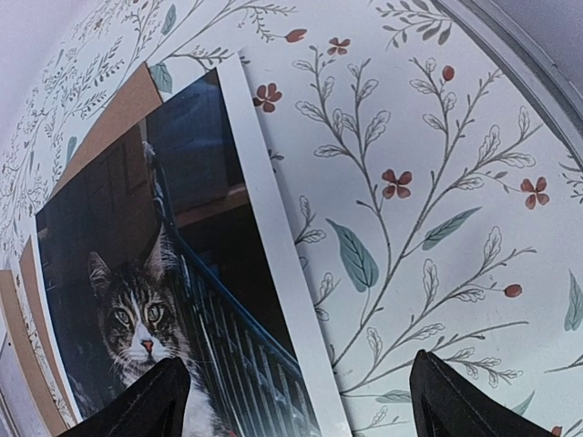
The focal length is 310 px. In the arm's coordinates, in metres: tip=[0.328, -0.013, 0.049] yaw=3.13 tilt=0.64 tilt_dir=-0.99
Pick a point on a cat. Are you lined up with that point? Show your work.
Cat: pixel (140, 328)
Going straight down, the gripper lands at: (333, 337)
Offset right in the image ≈ -0.129 m
Offset up in the image ≈ -0.011 m (as if seen from straight overhead; perspective puts the point's pixel above the landing spot)
Image right, in the arm's axes = (cos(yaw), sin(yaw)) = (cos(3.13), sin(3.13)) = (-1.000, 0.012)
Image up, in the arm's axes = (-sin(yaw), cos(yaw)) = (-0.012, -1.000)
Move = offset right × image right + offset up × image up = -0.129 × (-1.000, 0.012) + (-0.011) × (-0.012, -1.000) = (0.129, 0.009) m
Target = tip + move = (0.328, -0.013) + (0.129, 0.009) = (0.457, -0.004) m
Length of the move = √(0.129² + 0.009²) = 0.129 m
Lined up (within 0.02 m)? 0.129 ≥ 0.02, so no
